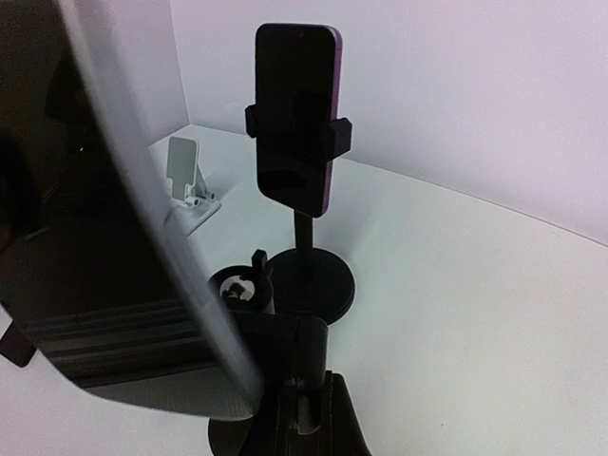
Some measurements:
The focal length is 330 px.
Prompt: Distance of the surface at x=367, y=388 from the lens?
1: 6.7 in 2: 10.9 in
Response: 2

Prompt: Of the surface at x=357, y=278 and the surface at x=569, y=227, which sits deeper in the scene?
1: the surface at x=569, y=227 2: the surface at x=357, y=278
Response: 1

Prompt: nearer the camera? the surface at x=372, y=86 or the surface at x=313, y=27
1: the surface at x=372, y=86 2: the surface at x=313, y=27
Response: 2

Prompt: Camera-to-surface at x=489, y=177 range?
1: 39.8 in 2: 19.6 in
Response: 2

